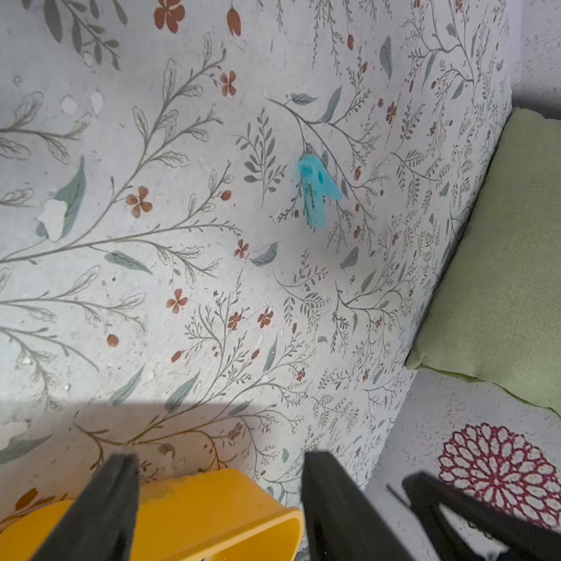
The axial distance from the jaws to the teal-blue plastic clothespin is two hundred five millimetres.
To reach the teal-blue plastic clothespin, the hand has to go right.
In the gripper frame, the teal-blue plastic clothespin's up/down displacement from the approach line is sixteen millimetres up.
